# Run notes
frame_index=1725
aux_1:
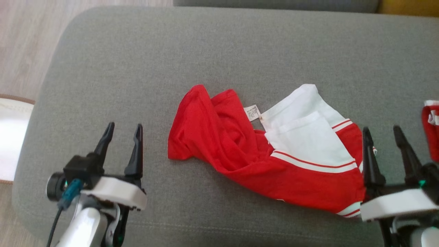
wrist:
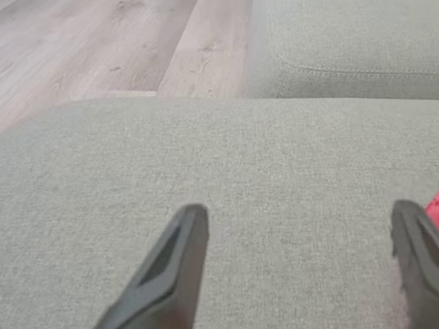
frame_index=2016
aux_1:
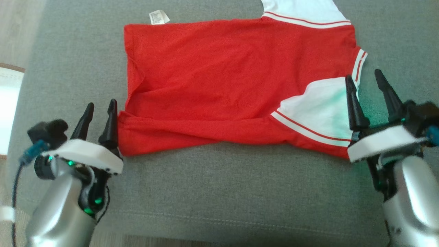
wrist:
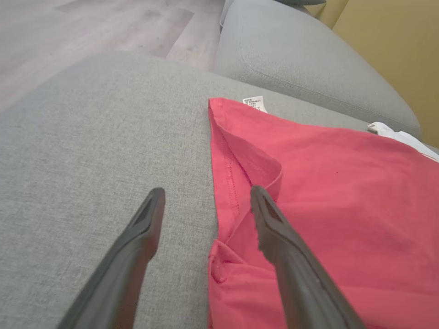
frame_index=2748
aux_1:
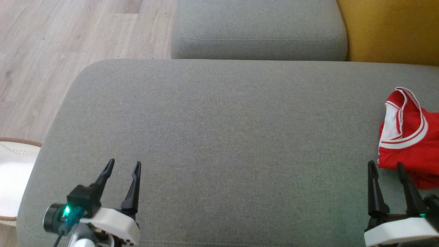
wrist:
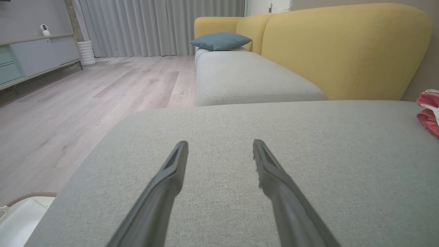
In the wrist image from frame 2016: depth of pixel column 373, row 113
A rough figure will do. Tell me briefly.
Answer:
56 centimeters.
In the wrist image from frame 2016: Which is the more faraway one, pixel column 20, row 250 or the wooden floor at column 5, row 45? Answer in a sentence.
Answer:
The wooden floor at column 5, row 45 is further away.
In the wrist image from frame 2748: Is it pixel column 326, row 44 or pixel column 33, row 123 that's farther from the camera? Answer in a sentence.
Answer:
Pixel column 33, row 123 is the more distant one.
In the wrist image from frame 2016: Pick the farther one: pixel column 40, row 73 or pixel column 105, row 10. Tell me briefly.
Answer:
Farther: pixel column 105, row 10
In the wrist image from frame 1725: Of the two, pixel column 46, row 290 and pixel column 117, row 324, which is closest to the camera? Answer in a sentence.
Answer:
I'd say pixel column 117, row 324.
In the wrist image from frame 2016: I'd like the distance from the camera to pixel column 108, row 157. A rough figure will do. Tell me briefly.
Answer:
Maybe 17 centimeters.
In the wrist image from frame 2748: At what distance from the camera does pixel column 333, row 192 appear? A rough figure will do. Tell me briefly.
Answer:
Depth: 24 centimeters.
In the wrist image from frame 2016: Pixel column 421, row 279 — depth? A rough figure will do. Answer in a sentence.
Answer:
I'd estimate 17 centimeters.
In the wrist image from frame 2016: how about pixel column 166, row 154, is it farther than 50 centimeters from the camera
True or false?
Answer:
False
